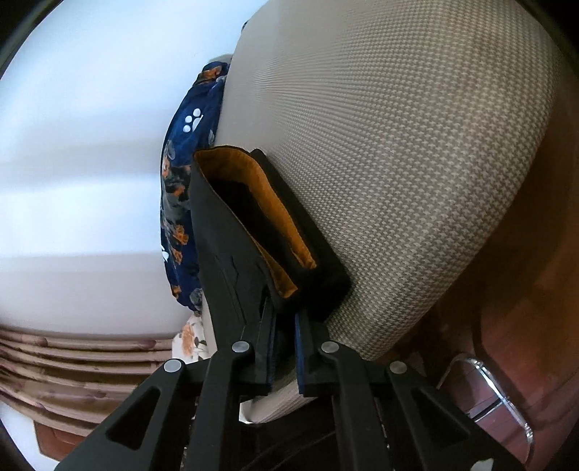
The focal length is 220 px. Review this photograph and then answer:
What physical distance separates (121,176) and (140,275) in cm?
49.9

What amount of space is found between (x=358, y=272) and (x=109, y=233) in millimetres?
963

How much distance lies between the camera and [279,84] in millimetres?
189

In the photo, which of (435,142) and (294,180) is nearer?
(435,142)

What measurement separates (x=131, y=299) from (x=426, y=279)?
4.215ft

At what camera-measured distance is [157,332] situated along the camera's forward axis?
1.212 m

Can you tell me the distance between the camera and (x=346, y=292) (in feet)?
0.392

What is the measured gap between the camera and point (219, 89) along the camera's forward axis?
46.5 centimetres

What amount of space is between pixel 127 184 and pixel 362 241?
82.4 cm

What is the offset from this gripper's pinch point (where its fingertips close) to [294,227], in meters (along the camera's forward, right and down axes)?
(0.008, 0.003, -0.048)

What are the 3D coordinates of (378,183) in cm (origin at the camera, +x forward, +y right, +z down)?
(9.8, 4.3, -3.0)

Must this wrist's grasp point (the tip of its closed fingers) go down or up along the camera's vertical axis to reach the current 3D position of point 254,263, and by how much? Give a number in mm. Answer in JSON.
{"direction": "up", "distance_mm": 27}

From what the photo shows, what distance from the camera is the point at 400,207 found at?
88mm

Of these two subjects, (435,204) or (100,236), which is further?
(100,236)

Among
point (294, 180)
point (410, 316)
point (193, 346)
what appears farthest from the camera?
point (193, 346)

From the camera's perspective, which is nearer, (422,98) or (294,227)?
(422,98)

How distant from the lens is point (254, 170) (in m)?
0.181

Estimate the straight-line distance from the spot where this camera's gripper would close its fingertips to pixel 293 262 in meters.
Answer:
0.027

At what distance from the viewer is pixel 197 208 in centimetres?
19.0

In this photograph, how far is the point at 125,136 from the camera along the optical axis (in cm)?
51.2

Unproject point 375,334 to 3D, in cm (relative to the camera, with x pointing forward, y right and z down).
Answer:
(10.3, 4.5, 4.5)

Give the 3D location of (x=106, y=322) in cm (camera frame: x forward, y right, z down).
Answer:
(97.4, -112.0, 46.4)

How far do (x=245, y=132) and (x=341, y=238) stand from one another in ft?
0.799

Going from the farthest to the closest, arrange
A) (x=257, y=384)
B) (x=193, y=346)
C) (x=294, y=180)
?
(x=193, y=346), (x=294, y=180), (x=257, y=384)

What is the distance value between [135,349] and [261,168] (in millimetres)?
1510

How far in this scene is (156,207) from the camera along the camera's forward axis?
731 mm

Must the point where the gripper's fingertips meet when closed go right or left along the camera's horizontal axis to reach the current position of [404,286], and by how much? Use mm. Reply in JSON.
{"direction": "right", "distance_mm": 49}
